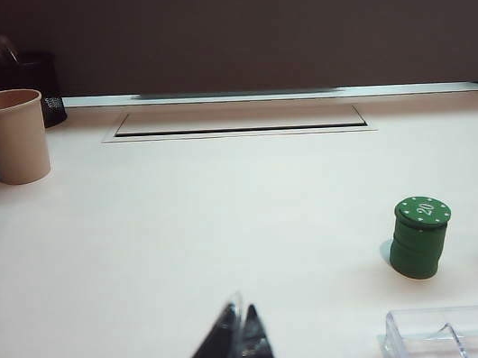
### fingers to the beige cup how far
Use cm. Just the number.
44.3

